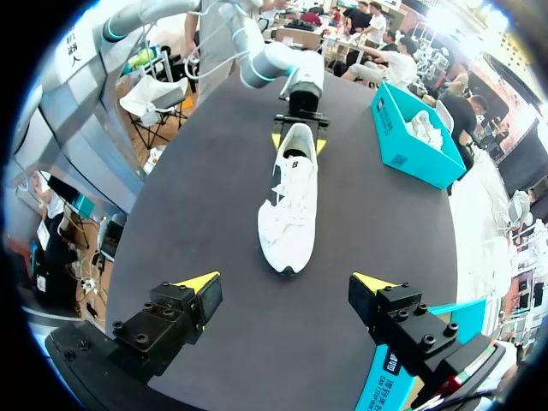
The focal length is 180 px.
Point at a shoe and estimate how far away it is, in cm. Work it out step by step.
Position in the image: (286, 217)
Endpoints: (268, 197), (316, 200)
Apparent span = √((316 − 268)² + (200 − 197)²) = 48 px
True span ≈ 8.6 cm
Distance from the camera = focal length × true span ÷ apparent span = 180 × 8.6 ÷ 48 = 32.2 cm
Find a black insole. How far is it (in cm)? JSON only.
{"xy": [288, 151], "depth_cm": 36.5}
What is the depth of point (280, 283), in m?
0.321
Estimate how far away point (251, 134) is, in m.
0.468
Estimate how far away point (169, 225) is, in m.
0.338
